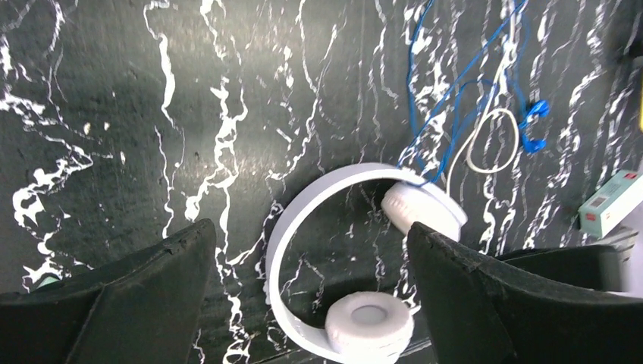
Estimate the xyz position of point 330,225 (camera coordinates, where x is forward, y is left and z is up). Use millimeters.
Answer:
(332, -15, -41)

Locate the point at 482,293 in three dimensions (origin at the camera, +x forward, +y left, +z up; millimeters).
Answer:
(81, -41, -27)

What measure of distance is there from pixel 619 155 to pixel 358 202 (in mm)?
510

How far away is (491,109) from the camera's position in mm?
380

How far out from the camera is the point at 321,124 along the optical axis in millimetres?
295

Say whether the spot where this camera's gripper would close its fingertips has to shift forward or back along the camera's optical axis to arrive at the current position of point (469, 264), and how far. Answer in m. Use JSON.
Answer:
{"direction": "back", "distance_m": 0.060}

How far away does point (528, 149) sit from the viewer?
0.422m

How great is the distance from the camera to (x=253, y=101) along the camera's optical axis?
0.864ft

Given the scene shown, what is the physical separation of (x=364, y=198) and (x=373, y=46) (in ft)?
0.478

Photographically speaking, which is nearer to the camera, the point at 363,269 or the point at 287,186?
the point at 287,186

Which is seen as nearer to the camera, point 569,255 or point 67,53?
point 569,255

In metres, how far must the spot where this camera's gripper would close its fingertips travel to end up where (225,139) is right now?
0.144

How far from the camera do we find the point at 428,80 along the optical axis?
0.331 m

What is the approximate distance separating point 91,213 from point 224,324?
156 mm

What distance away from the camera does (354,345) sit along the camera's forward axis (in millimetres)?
307

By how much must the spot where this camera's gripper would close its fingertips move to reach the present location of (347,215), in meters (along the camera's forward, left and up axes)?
(0.188, -0.035, -0.014)

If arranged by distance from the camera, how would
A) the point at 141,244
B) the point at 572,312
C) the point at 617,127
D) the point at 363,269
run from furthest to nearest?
the point at 617,127 → the point at 363,269 → the point at 141,244 → the point at 572,312

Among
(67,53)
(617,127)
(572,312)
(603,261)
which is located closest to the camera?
(572,312)

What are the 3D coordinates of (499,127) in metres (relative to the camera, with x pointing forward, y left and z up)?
(0.395, -0.223, 0.071)

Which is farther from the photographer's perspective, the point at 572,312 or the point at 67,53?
the point at 67,53

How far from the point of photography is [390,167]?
311mm

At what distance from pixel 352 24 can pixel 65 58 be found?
0.695ft

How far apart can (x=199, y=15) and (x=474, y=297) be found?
0.242 m

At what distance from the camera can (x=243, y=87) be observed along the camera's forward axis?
257mm

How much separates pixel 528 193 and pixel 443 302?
44.4 centimetres

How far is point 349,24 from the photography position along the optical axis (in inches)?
10.94

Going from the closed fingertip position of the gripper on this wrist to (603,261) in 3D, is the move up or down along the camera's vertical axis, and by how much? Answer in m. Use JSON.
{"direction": "down", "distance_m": 0.022}
